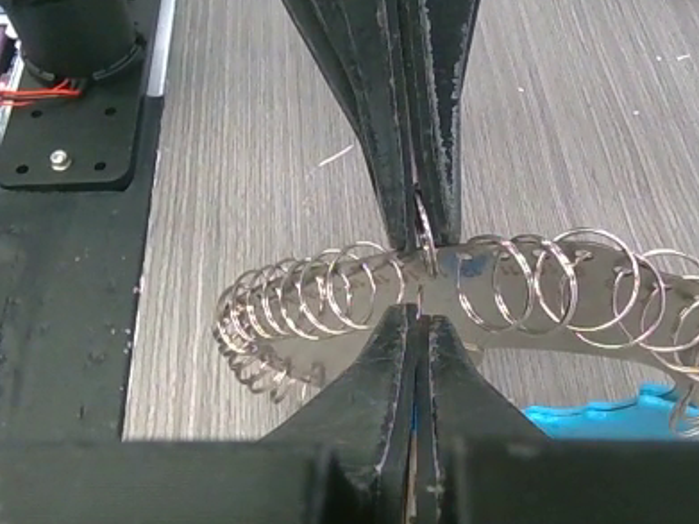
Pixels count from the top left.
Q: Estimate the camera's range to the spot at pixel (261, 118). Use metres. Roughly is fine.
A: 0.41 m
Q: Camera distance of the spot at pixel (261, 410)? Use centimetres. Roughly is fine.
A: 32 cm
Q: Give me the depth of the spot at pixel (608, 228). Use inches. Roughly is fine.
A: 15 in
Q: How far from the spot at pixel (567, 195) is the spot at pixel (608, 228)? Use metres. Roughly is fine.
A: 0.03 m
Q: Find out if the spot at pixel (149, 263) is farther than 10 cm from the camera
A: yes
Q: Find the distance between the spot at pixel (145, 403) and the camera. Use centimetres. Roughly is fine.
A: 33 cm
